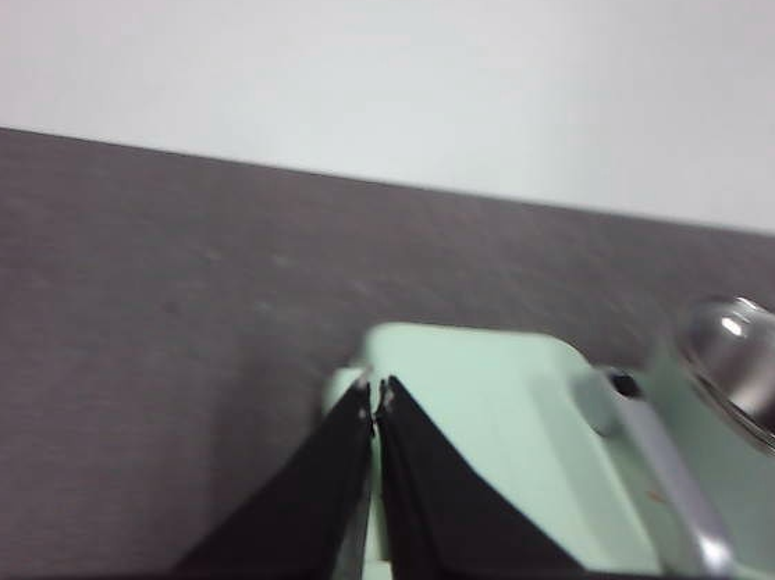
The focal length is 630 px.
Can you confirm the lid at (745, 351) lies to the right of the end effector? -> Yes
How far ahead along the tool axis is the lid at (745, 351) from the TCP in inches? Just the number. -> 11.5
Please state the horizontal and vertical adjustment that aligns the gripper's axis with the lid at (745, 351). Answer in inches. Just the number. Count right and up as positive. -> [10.3, -6.2]
